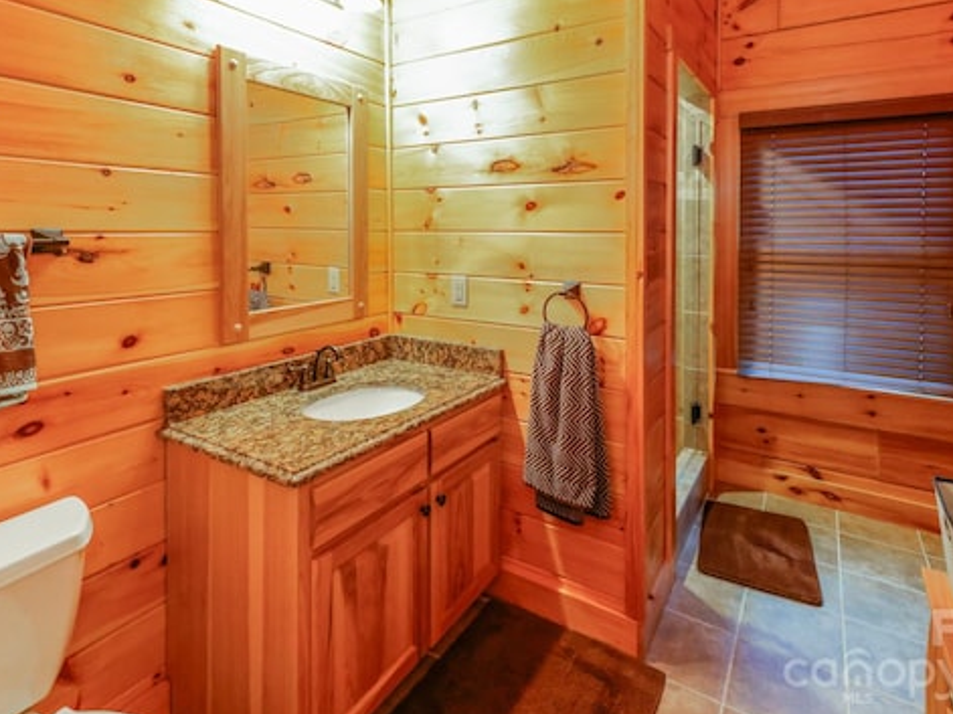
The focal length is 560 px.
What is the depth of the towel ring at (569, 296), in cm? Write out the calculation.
Edge pixels: (541, 317), (591, 317)
Real size ≈ 16.4 cm
Apparent size = 591 - 541 = 50 px
Distance = focal length × real size / apparent size = 560 × 16.4 / 50 = 183.7 cm
